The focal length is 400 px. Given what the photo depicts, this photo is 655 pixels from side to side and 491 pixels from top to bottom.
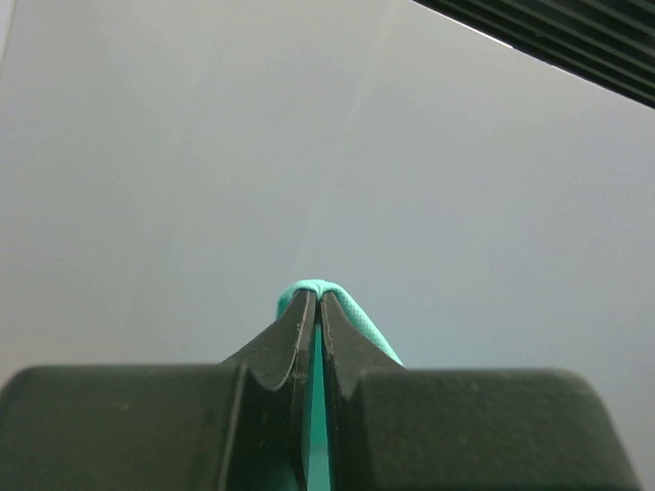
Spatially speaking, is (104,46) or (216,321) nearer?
(104,46)

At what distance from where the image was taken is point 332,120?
1.564 ft

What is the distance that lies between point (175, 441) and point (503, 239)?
568 millimetres

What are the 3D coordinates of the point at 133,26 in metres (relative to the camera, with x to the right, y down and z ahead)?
(-0.198, -0.238, 0.423)

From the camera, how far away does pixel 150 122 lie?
45.5 centimetres

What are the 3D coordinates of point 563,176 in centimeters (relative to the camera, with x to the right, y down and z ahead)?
(31.9, -9.5, 52.1)

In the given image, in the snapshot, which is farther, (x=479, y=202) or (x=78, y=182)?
(x=479, y=202)

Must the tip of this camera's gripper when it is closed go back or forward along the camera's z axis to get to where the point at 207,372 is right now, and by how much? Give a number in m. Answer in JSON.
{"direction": "back", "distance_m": 0.115}

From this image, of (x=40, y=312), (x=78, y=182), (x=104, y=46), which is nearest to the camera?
(x=104, y=46)

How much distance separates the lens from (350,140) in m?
0.48

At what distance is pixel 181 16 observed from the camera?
0.43 metres

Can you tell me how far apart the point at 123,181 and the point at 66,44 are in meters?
0.15

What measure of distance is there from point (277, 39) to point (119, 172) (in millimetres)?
237

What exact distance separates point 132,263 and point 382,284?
12.52 inches

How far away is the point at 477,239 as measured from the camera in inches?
20.95

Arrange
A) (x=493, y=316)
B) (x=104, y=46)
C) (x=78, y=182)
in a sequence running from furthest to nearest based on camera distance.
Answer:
(x=493, y=316) → (x=78, y=182) → (x=104, y=46)

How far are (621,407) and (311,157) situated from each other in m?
0.61

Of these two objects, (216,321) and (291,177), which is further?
(216,321)

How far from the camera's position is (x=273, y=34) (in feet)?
1.45

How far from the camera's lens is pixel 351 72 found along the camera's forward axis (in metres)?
0.47

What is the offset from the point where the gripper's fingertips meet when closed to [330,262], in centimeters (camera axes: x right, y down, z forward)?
(1.5, -0.1, 37.0)

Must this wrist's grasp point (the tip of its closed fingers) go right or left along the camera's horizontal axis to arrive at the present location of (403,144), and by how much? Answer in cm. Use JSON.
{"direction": "right", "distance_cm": 10.5}

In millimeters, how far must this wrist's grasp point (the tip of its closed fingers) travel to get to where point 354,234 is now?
370

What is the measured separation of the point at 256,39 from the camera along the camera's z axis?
44.1cm

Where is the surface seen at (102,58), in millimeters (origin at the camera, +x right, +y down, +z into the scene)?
(-234, -206, 429)

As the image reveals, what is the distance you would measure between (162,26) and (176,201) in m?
0.19

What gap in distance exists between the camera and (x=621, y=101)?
0.50m
